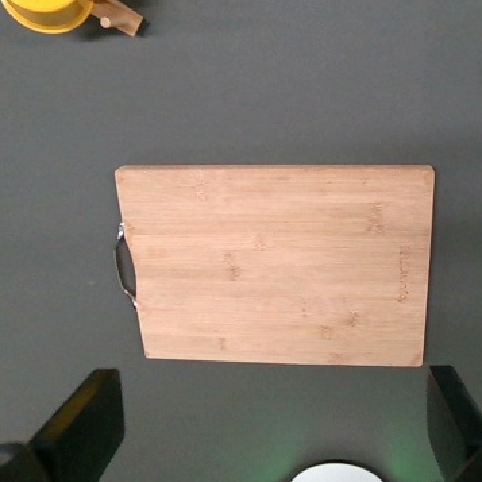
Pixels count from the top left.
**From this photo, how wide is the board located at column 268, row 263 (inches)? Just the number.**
12.8

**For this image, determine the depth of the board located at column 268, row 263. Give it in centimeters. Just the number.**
57.1

